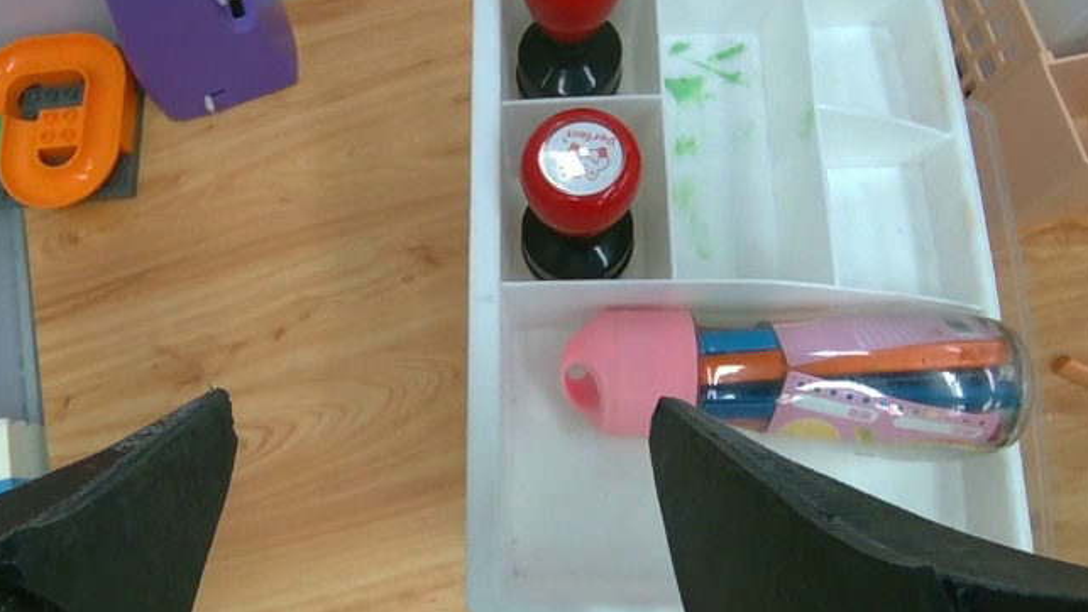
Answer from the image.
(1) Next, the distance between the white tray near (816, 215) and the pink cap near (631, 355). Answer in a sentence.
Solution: My estimate is 9cm.
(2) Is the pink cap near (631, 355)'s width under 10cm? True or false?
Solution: true
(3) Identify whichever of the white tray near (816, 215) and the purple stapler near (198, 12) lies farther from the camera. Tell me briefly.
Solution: The purple stapler.
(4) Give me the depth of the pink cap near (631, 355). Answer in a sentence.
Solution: The camera is 23cm from the pink cap near (631, 355).
